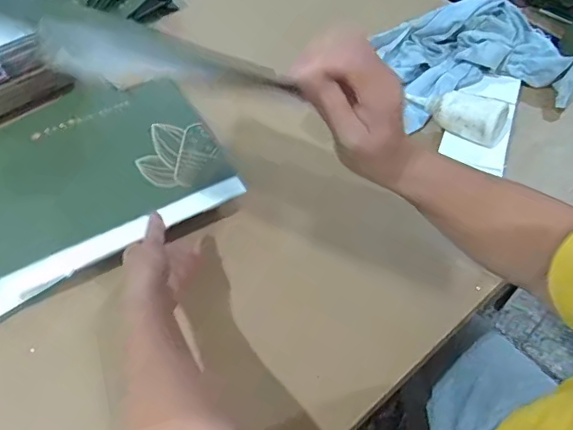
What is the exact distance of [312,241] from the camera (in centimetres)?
62.9

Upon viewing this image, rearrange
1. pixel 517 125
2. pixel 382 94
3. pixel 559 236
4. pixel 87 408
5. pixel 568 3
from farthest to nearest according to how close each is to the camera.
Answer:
1. pixel 568 3
2. pixel 517 125
3. pixel 87 408
4. pixel 559 236
5. pixel 382 94

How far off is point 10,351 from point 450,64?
0.75m

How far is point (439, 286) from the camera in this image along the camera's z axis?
0.60m

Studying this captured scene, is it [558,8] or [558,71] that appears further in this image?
[558,8]

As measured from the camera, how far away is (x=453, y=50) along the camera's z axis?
2.625ft

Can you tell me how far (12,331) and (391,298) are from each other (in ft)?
1.53

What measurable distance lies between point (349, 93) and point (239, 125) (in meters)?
0.35

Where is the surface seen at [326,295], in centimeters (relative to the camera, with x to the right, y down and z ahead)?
(5.2, 10.3, 61.9)

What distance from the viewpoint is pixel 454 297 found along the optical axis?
1.933 feet

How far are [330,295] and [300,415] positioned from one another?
162mm

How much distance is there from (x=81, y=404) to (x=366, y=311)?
34.9cm

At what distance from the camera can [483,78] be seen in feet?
2.52

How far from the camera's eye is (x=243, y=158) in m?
0.68

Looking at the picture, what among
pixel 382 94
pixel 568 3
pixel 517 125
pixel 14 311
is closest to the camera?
pixel 382 94

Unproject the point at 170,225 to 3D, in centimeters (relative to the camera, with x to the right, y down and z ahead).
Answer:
(-15.1, 1.3, 62.6)

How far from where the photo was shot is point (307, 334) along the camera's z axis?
0.60 m

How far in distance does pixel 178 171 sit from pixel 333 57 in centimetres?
40.9

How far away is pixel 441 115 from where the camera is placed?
69.2 cm

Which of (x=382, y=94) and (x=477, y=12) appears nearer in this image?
(x=382, y=94)

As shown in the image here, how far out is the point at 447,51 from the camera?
2.629ft

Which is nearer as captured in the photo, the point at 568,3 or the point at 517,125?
the point at 517,125

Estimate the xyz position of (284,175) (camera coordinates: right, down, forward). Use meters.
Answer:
(-0.003, -0.056, 0.675)
